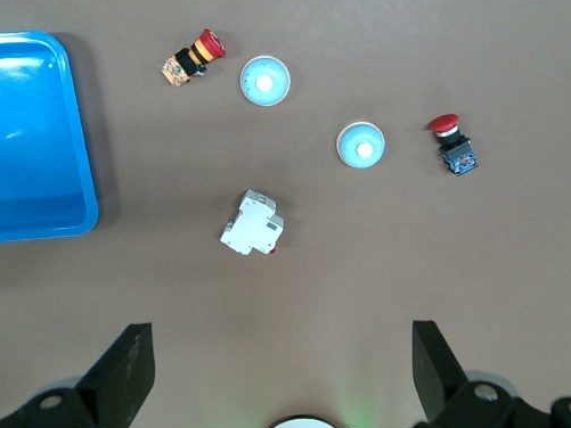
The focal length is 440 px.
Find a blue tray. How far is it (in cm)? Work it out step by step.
Location: (18, 184)
Edges: (8, 33), (22, 239)
Apparent size = √((22 − 8)² + (239 − 33)²) = 206 px
Real size ≈ 26.6 cm
Depth = focal length × real size / apparent size = 440 × 26.6 / 206 = 56.8 cm
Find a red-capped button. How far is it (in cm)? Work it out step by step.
Location: (447, 122)
Edges: (429, 129), (458, 118)
Apparent size = √((458 − 429)² + (129 − 118)²) = 31 px
Real size ≈ 3.9 cm
Depth = focal length × real size / apparent size = 440 × 3.9 / 31 = 55.4 cm
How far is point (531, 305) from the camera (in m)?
0.680
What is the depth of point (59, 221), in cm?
59.6
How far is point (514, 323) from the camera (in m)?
0.688
